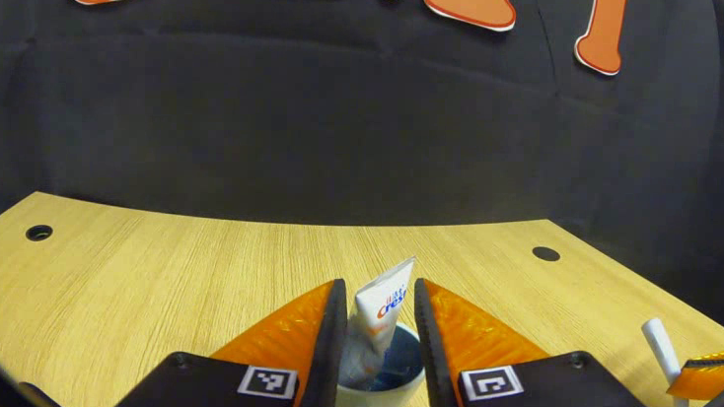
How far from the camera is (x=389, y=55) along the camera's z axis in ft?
0.99

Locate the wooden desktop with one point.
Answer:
(145, 292)

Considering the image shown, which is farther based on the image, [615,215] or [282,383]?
[615,215]

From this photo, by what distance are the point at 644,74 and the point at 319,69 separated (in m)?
0.60

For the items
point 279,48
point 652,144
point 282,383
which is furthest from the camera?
point 652,144

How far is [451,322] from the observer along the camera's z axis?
11.4cm

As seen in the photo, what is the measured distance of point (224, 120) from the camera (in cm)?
30.5

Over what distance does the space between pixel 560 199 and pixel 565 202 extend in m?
0.02

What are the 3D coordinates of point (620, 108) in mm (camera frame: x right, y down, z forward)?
(464, -172, 400)

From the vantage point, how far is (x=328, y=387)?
8.4 centimetres

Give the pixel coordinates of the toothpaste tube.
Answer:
(382, 306)

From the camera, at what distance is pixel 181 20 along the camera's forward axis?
9.39 inches

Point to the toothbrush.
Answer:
(660,346)

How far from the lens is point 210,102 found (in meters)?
0.29

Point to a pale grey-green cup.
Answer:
(382, 395)

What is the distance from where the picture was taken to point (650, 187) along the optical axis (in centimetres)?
40.7

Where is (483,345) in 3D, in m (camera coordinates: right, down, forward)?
(0.041, 0.058, 0.095)

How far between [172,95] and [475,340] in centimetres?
35.6

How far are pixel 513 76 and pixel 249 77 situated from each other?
31.9 cm

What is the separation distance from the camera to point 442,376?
8.3cm

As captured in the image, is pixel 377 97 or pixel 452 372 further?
pixel 377 97
